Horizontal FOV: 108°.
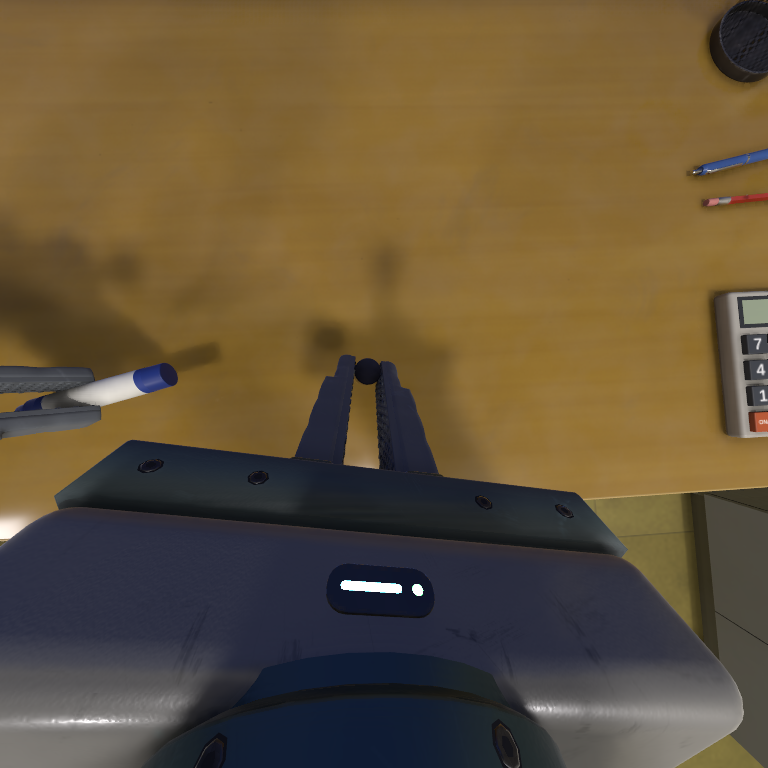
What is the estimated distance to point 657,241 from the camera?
29.7cm

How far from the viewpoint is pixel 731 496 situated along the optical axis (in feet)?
3.074

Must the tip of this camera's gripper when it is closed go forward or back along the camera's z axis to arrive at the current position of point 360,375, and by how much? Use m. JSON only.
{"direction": "back", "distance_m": 0.022}

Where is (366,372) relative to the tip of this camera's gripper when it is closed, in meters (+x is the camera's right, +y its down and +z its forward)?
(0.002, 0.000, -0.021)

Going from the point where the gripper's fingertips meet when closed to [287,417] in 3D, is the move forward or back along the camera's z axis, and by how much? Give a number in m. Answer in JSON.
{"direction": "forward", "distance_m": 0.069}

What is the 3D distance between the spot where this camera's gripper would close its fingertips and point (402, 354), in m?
0.085

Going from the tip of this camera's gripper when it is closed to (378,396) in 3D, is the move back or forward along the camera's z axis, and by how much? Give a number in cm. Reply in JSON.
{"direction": "back", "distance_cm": 3.0}

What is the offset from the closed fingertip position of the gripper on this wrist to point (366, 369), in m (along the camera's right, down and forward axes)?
(0.002, -0.002, -0.021)

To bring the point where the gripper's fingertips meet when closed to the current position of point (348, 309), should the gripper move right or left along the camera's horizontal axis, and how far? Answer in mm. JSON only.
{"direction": "left", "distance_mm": 23}

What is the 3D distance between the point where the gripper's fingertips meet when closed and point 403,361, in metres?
0.084

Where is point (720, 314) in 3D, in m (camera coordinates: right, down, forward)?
(0.349, -0.072, 0.289)

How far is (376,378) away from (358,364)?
1.5 cm

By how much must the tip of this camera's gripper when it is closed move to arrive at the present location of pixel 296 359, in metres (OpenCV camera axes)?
(-0.074, -0.017, 0.072)

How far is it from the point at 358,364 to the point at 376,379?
1.6cm

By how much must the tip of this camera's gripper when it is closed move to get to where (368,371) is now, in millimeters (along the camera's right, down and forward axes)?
(3, 0, -21)

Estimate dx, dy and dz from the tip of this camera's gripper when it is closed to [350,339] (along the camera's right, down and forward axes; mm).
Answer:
(-20, -37, 74)

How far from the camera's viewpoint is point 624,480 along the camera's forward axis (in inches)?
11.26

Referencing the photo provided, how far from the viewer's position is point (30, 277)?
27.4cm

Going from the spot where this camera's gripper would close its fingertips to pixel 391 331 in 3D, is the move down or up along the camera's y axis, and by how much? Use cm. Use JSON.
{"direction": "up", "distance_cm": 4.5}

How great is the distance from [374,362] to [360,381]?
0.016 m
